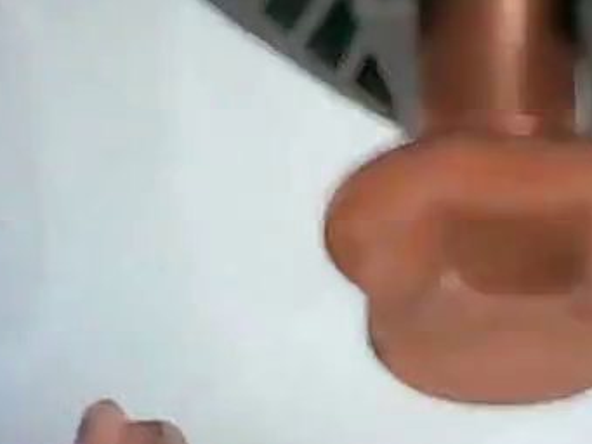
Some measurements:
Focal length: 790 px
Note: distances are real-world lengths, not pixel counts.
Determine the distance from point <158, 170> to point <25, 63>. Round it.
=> 4 cm.
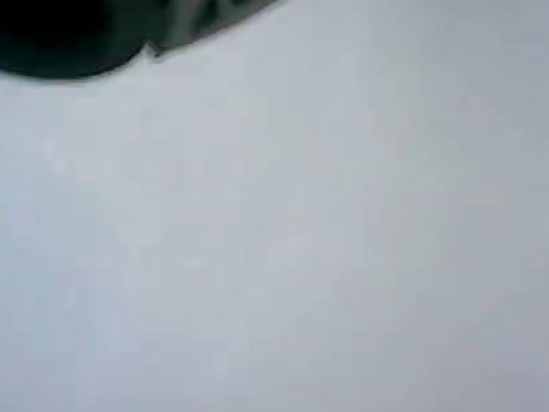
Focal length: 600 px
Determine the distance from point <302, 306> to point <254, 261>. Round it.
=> 3 cm.
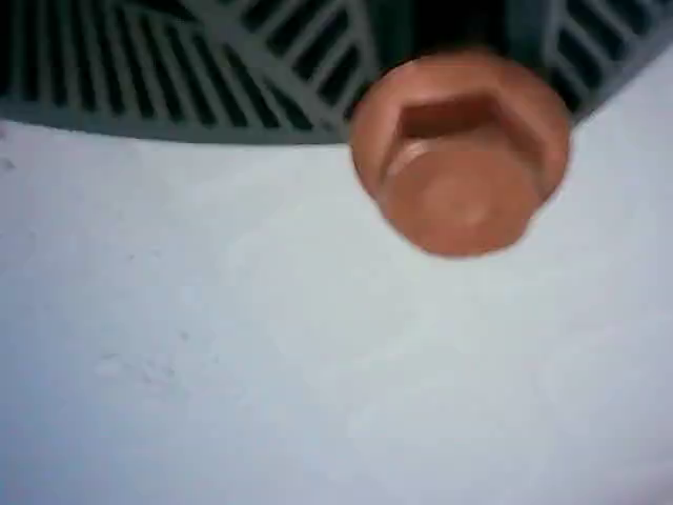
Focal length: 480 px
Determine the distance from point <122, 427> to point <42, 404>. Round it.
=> 3 cm.
